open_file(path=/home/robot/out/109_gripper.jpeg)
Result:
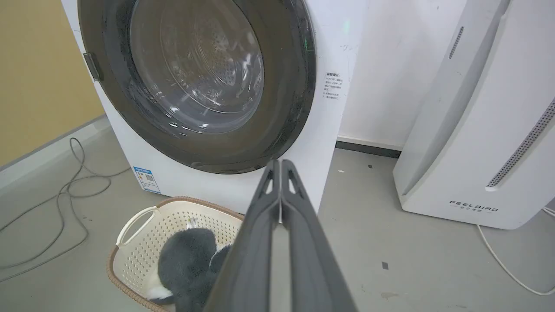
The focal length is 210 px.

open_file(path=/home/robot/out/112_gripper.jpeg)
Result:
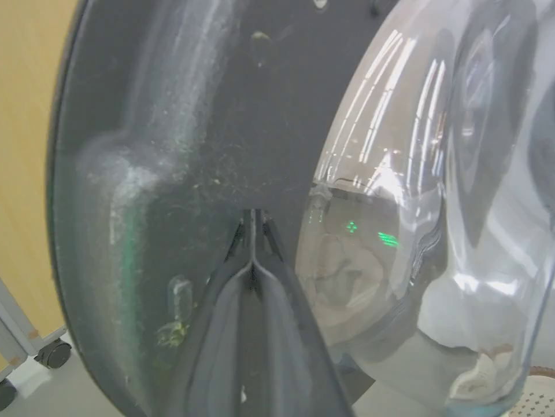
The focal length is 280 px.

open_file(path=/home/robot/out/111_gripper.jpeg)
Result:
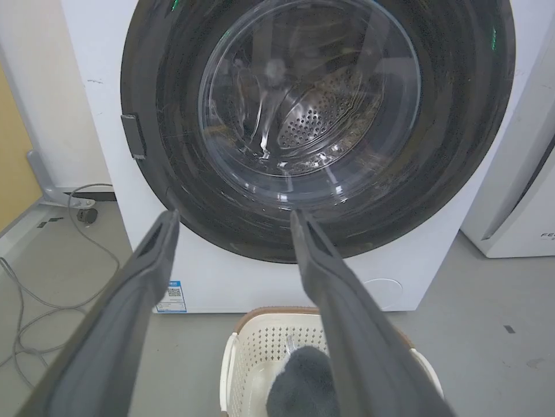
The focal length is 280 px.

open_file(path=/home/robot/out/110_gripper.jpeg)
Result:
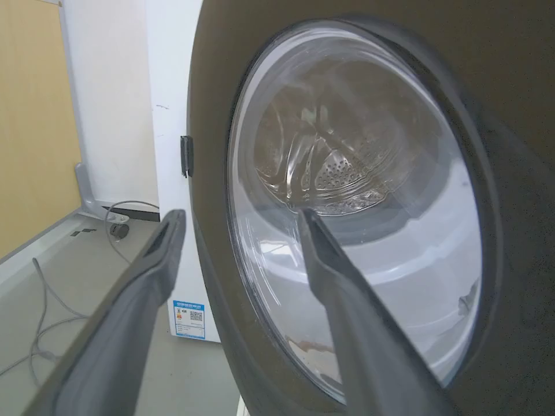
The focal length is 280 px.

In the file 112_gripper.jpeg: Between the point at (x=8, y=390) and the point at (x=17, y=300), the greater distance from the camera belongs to the point at (x=8, y=390).
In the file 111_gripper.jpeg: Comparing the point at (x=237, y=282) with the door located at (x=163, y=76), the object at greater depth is the point at (x=237, y=282).
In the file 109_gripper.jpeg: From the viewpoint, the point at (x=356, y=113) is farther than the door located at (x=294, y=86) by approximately 22.0 inches.
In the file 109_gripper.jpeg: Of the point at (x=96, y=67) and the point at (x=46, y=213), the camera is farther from the point at (x=46, y=213).
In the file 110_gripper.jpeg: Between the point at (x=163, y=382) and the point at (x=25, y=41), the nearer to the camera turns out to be the point at (x=163, y=382).
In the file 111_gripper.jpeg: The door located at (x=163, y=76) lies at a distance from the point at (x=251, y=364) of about 20.0 inches.
